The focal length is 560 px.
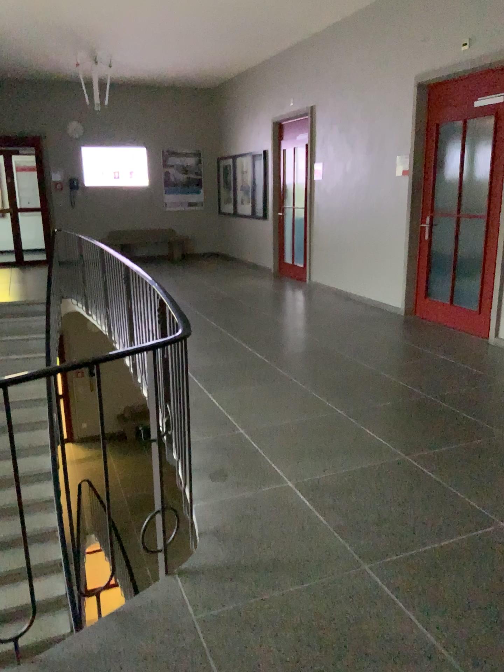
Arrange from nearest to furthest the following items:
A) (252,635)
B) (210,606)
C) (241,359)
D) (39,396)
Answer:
(39,396), (252,635), (210,606), (241,359)

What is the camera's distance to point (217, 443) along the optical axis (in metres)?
3.22

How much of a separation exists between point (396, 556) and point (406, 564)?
6 centimetres

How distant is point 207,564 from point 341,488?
0.82 metres

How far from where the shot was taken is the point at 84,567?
1.87m

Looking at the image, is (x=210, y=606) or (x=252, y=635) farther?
(x=210, y=606)

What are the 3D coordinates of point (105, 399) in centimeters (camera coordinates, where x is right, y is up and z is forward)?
(-47, -23, 180)

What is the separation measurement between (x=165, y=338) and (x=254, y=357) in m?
2.73

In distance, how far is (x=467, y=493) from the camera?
2627mm

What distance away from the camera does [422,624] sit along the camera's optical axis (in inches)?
72.9

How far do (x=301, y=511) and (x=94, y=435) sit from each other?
113 centimetres

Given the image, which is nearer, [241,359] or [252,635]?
[252,635]

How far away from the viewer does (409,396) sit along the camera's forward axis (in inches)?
151

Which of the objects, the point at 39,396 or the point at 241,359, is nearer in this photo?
the point at 39,396

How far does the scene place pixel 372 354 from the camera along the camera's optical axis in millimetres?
4723

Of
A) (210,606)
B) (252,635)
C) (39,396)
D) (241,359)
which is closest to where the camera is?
(39,396)

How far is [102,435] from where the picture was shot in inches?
72.2

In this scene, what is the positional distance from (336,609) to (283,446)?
50.0 inches

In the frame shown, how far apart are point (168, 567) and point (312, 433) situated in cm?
140

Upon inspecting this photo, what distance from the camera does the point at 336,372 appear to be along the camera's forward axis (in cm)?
432

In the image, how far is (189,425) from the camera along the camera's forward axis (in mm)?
3314

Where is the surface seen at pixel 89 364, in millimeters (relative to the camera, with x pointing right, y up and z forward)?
(-498, -112, 1721)

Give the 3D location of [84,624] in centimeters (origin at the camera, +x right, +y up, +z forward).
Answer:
(-55, -98, 185)
